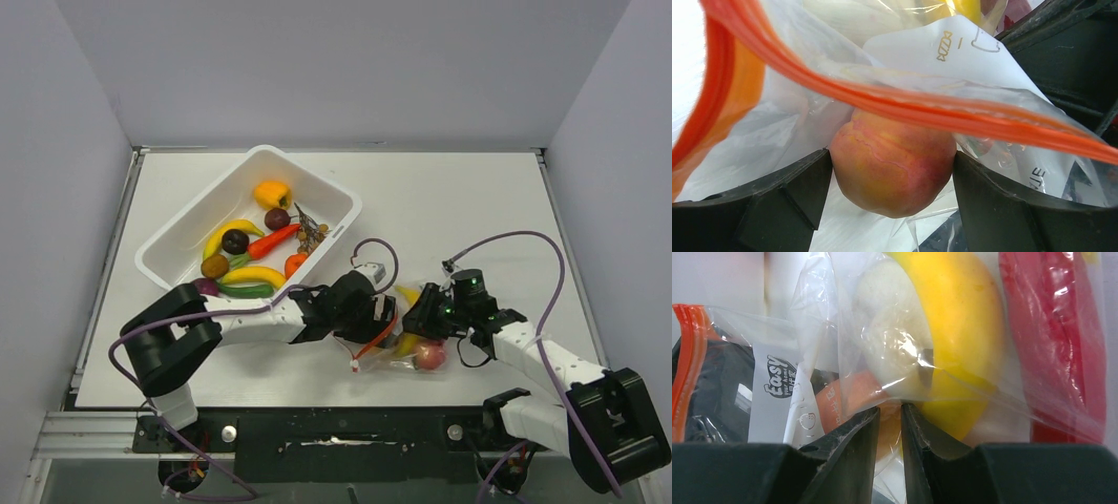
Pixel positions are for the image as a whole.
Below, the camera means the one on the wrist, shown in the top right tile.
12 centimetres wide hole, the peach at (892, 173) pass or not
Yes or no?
yes

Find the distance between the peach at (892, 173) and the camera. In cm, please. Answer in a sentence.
Measured from the camera, the peach at (892, 173) is 11.4 centimetres away.

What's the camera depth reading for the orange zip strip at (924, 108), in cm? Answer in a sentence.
The orange zip strip at (924, 108) has a depth from the camera of 12.0 centimetres.

